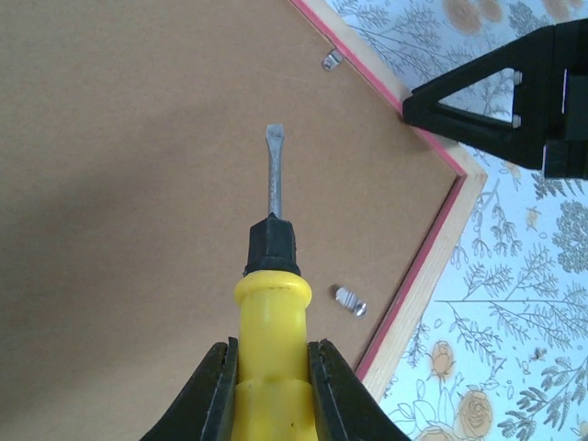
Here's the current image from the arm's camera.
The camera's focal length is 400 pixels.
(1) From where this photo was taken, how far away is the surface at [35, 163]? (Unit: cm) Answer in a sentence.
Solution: The surface at [35, 163] is at a depth of 16.2 centimetres.
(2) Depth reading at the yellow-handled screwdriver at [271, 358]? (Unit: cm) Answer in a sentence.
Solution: Measured from the camera, the yellow-handled screwdriver at [271, 358] is 8.0 centimetres away.
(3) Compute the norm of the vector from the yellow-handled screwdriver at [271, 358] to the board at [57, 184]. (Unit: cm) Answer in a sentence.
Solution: The distance of the yellow-handled screwdriver at [271, 358] from the board at [57, 184] is about 13.6 centimetres.
